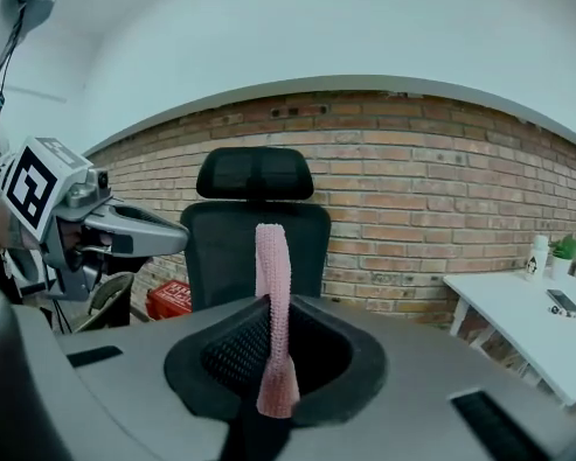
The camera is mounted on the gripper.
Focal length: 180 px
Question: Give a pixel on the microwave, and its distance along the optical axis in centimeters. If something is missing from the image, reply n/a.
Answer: n/a

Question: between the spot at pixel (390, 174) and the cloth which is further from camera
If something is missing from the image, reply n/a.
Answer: The spot at pixel (390, 174).

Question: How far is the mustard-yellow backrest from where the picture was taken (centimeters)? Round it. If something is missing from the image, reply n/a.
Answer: n/a

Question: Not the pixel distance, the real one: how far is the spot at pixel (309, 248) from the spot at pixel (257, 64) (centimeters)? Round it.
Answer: 74 cm.

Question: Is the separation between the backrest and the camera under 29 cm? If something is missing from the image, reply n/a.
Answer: No.

